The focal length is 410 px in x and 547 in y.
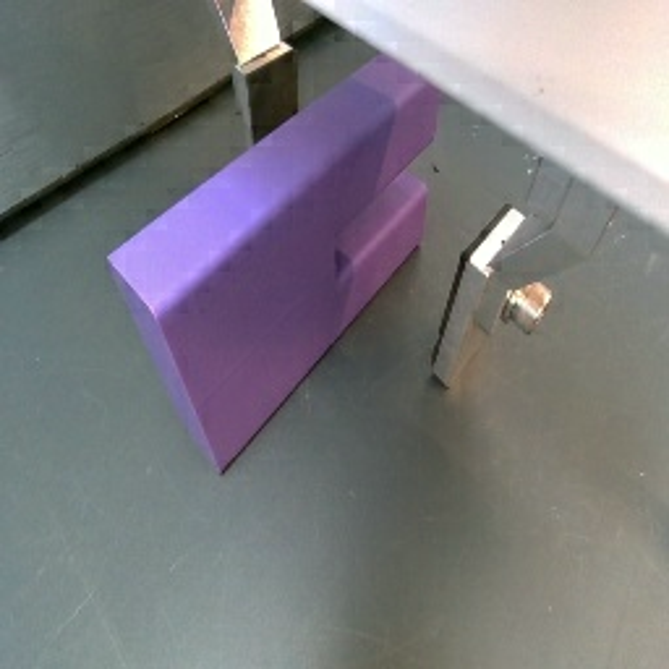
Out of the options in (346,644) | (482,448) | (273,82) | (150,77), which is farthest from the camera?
(150,77)

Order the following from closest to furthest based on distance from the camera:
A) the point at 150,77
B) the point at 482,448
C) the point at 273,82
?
the point at 482,448
the point at 273,82
the point at 150,77

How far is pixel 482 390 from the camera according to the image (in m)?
0.128

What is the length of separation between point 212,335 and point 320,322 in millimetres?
42

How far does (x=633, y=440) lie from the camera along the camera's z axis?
0.384ft

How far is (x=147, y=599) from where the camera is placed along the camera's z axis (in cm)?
10.2

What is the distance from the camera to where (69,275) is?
0.531ft

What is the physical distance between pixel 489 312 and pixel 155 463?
102 millimetres

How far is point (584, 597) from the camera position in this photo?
98 mm

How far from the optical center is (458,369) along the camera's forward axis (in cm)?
12.3

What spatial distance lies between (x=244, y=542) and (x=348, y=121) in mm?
88

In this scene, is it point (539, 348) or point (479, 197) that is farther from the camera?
point (479, 197)

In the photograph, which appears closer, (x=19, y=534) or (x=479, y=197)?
(x=19, y=534)

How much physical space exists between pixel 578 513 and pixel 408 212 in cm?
8.6

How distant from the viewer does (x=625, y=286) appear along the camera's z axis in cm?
14.7

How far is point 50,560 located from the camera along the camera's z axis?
10.8cm

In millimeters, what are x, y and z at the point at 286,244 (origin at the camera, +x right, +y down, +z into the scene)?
(-10, -17, 99)

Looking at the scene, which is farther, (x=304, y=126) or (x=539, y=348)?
(x=539, y=348)

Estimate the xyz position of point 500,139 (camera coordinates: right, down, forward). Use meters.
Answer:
(0.084, -0.072, 0.197)

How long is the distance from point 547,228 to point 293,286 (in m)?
0.062

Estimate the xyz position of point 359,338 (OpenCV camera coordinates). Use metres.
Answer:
(0.011, 0.000, 0.140)

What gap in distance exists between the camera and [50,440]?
12.5 centimetres
